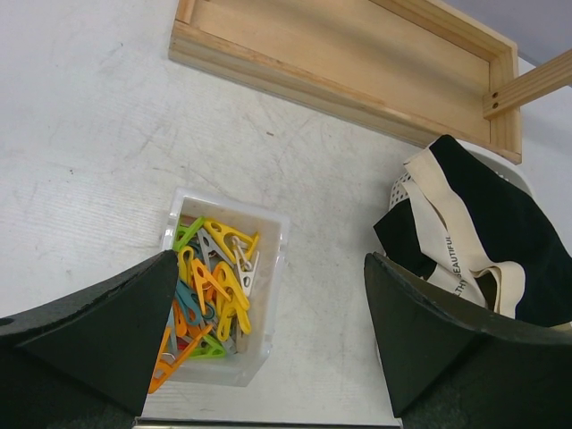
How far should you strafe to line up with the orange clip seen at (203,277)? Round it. left: 8 cm
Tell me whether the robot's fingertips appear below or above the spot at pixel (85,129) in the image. below
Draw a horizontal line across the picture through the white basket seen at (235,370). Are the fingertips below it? no
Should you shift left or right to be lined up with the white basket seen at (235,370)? left
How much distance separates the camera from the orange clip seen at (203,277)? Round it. roughly 35 cm
